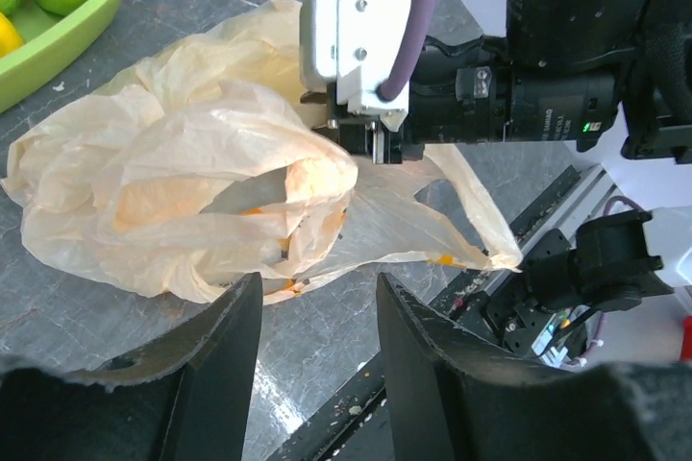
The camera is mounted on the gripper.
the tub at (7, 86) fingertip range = 27.7 centimeters.
